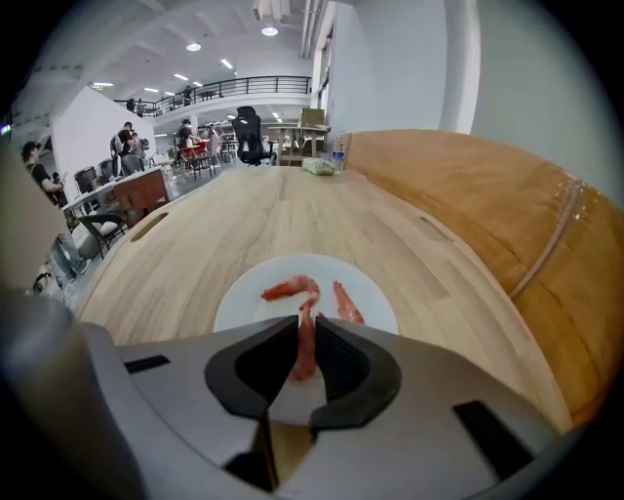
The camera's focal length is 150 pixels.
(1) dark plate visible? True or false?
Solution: false
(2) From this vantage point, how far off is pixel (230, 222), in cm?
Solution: 26cm
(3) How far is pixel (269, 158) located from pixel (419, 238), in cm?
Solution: 291cm
